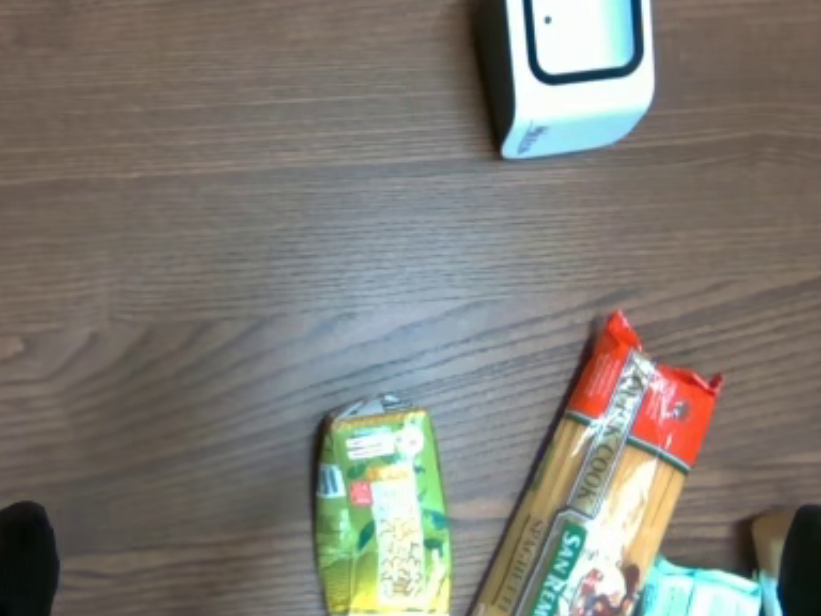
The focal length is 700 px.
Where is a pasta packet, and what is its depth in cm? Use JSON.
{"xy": [385, 563], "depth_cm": 37.0}
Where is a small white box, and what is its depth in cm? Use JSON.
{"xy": [565, 31], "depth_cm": 39.2}
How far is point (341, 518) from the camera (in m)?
0.377
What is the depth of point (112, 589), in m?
0.378
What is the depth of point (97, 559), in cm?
37.9
